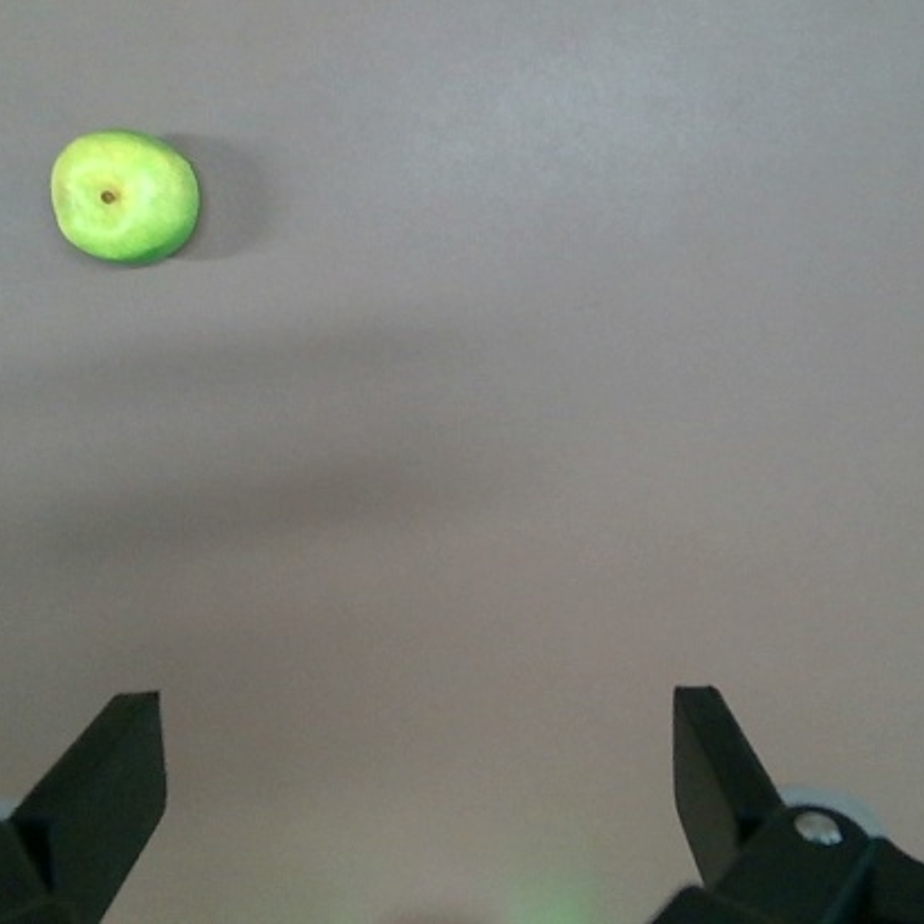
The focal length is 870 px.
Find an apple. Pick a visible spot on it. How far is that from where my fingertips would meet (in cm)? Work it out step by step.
Where the fingertips would meet: at (419, 705), depth ≈ 16.4 cm
Apple: at (126, 198), depth ≈ 49.2 cm
Ahead = object depth - fingertip depth = 49.2 - 16.4 = 32.8 cm
Right of the fingertips ≈ -18.8 cm
Down from the fingertips ≈ -16.8 cm
Distance = sqrt(ahead^2 + right^2 + down^2) = sqrt(32.8^2 + (-18.8)^2 + (-16.8)^2) = 41.4 cm
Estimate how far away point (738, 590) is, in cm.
63.0
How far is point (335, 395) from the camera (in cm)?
58.8
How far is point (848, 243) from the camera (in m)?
0.583
